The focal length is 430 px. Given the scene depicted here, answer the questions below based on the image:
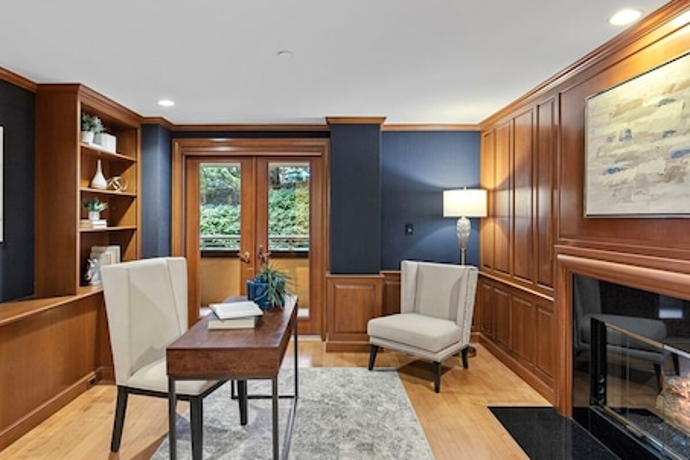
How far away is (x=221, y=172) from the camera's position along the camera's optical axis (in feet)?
16.2

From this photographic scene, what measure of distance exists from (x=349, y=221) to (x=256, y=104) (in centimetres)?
151

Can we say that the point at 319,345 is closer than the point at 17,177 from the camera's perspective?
No

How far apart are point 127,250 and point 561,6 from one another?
420 centimetres

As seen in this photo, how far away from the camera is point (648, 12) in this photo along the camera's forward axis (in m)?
2.21

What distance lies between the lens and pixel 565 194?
3.15m

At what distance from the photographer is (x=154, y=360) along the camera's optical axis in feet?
9.17

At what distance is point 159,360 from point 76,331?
1.12 meters

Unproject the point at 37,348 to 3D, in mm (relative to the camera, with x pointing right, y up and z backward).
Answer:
(-2141, -815, -2947)

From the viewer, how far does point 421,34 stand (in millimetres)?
2426

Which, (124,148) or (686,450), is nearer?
(686,450)

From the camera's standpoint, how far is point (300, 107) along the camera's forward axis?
4.04 meters

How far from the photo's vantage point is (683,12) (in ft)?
6.86

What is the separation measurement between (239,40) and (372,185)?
2.35 metres

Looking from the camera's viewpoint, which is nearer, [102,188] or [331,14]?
[331,14]

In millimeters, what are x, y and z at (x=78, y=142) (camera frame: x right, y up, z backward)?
(-2105, 694, -3316)

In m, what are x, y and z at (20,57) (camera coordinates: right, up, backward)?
(-2.10, 1.12, -2.69)

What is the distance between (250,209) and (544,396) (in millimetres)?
3407

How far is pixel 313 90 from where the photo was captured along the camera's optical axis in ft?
11.5

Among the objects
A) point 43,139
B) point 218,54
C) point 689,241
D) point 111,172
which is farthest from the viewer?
point 111,172

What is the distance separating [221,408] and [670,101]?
3.33m

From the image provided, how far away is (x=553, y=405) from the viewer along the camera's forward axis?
10.8ft

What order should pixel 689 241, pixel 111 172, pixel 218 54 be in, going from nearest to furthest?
pixel 689 241 < pixel 218 54 < pixel 111 172
